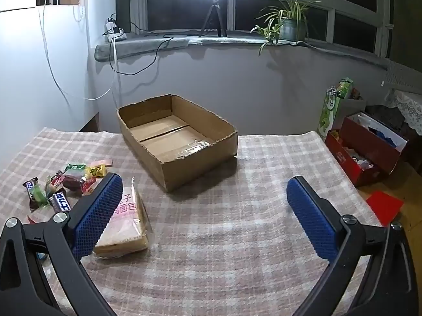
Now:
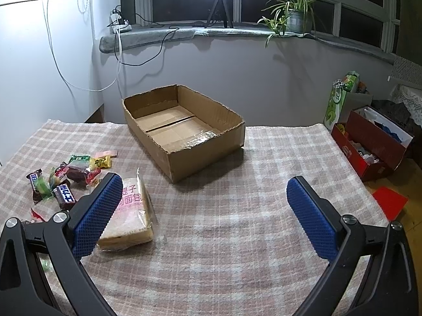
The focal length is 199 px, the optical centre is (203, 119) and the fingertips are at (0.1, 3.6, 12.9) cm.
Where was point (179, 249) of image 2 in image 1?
[173, 256]
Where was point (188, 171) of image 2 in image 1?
[182, 181]
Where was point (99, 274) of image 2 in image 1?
[95, 281]
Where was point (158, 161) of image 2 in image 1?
[152, 171]
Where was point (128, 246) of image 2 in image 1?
[123, 254]
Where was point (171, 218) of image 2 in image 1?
[165, 227]
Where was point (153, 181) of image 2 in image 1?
[147, 191]
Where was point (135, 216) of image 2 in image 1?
[130, 224]
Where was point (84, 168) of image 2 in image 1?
[79, 177]
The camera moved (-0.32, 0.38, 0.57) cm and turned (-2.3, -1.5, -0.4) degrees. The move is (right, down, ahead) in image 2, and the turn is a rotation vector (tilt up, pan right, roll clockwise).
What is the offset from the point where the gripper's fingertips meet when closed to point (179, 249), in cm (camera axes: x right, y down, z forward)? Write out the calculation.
In image 1: (173, 256)
Lens distortion: too large to triangulate
Depth ~ 20.7 cm
Right of the camera ~ -3.0 cm
Down from the camera ~ 16.2 cm
Offset = (right, down, depth) - fingertips = (-3.0, 16.2, 20.7) - (0.1, 3.6, 12.9) = (-3.1, 12.6, 7.8) cm
Is that point where the fingertips would close? no
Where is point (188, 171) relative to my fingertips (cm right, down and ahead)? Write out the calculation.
In image 1: (182, 181)
Lens distortion: small
Corrected for the turn = (182, 181) rotated by (2.3, 1.5, 0.4) degrees = (187, 172)
Parallax in x = 187 - 188 = -1 px, too small to triangulate
Depth ~ 31.7 cm
Right of the camera ~ -2.4 cm
Down from the camera ~ 8.6 cm
Offset = (right, down, depth) - fingertips = (-2.4, 8.6, 31.7) - (0.1, 3.6, 12.9) = (-2.5, 5.0, 18.8) cm
Is that point where the fingertips would close? no
